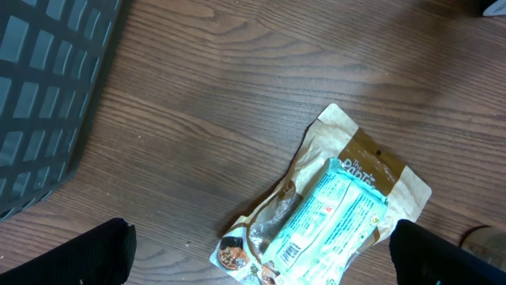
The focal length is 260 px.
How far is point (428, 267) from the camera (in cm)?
7.3
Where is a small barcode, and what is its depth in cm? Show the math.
Pixel: (290, 253)
Opposite edges: (284, 262), (296, 245)
Apparent size = √((296 − 284)² + (262 − 245)²) = 21 px
Physical size ≈ 2.1 cm
Distance from the camera = focal length × physical size / apparent size = 260 × 2.1 / 21 = 26.0 cm
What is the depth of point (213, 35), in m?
0.292
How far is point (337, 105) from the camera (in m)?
0.299
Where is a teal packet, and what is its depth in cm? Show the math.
Pixel: (337, 214)
Opposite edges: (294, 212), (353, 253)
Apparent size = √((353 − 294)² + (253 − 212)²) = 72 px
Physical size ≈ 6.9 cm
Distance from the camera = focal length × physical size / apparent size = 260 × 6.9 / 72 = 24.9 cm
